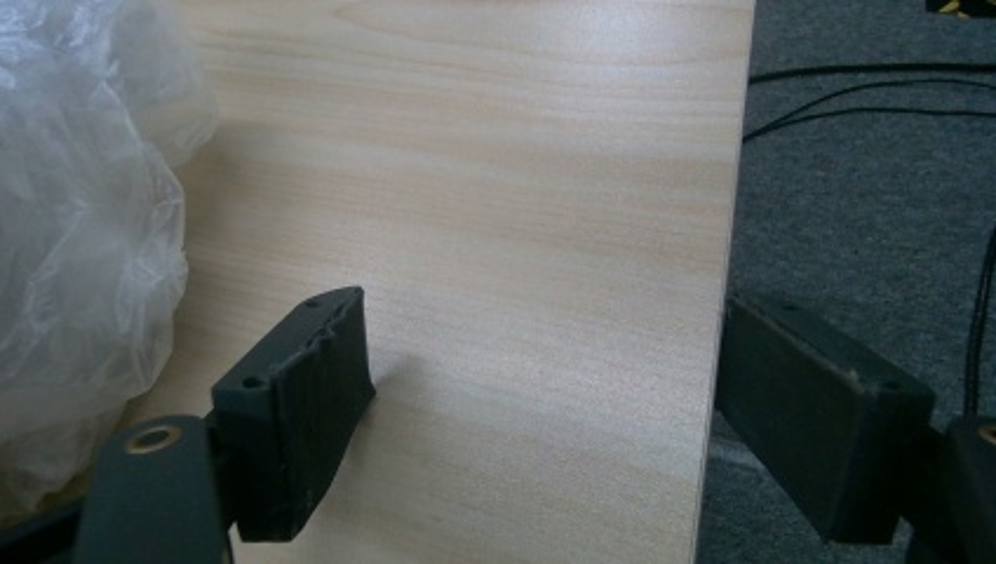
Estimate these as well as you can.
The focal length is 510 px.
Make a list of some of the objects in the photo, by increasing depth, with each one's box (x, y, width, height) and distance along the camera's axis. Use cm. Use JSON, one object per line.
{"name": "clear plastic bag", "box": [0, 0, 218, 517], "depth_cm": 9.7}
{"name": "black cable", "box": [963, 226, 33, 190], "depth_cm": 73.0}
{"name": "black cable", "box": [749, 63, 247, 22], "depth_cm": 99.5}

